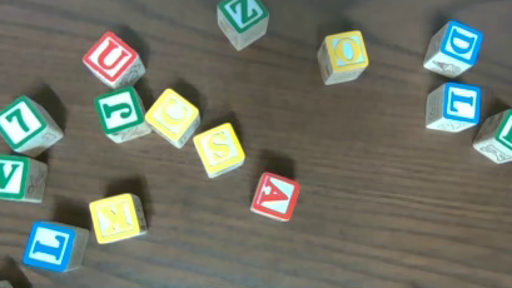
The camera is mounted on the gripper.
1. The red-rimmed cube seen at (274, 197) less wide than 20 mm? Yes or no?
No
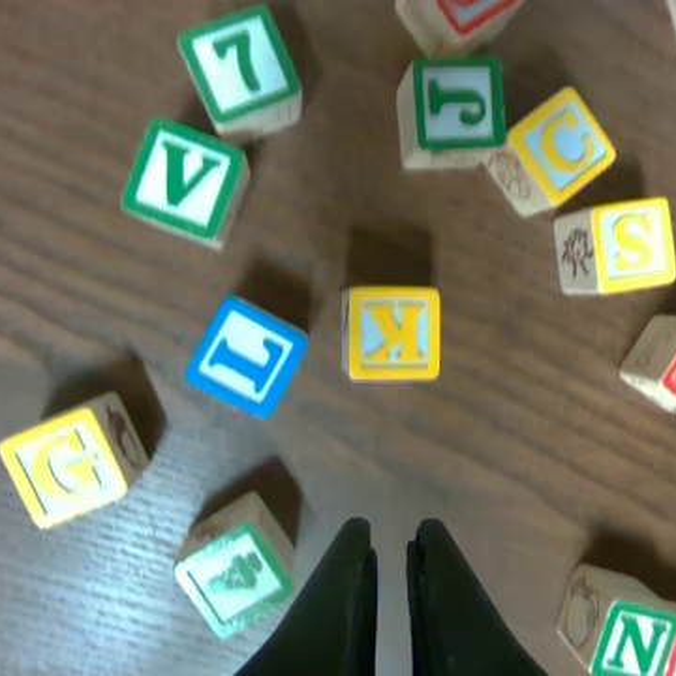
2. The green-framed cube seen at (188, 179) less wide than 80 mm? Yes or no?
Yes
